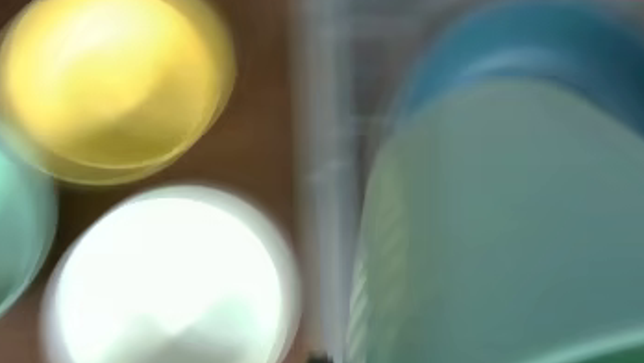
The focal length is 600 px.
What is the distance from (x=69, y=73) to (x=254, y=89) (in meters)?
0.114

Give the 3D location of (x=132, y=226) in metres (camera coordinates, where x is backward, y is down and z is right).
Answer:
(-0.331, 0.024, -0.102)

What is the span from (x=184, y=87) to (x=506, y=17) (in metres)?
0.199

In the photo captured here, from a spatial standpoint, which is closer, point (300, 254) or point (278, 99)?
point (300, 254)

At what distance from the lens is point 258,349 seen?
1.119 feet

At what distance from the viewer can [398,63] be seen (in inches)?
16.29

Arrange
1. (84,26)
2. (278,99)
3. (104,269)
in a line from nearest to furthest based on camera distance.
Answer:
(104,269)
(84,26)
(278,99)

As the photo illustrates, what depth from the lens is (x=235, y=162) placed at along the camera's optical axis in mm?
386

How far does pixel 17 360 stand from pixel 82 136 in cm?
13.2

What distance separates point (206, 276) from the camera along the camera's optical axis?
363 mm

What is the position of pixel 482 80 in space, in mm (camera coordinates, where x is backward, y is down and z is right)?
(-375, -64, 102)

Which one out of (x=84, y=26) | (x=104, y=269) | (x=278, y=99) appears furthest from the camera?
(x=278, y=99)

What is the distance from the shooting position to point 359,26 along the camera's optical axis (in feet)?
1.367

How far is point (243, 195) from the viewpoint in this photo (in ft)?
1.252

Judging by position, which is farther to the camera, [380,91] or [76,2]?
[380,91]

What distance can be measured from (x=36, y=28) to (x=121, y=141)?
0.078 metres

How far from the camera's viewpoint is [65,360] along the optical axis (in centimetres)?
31.6

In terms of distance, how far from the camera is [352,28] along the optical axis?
417 mm

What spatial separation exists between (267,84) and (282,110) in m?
0.020

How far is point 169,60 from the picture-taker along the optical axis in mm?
377

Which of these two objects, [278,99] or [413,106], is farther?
[278,99]

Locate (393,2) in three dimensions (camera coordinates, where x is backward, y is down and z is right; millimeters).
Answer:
(-393, -118, 47)

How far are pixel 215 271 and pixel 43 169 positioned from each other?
4.61 inches
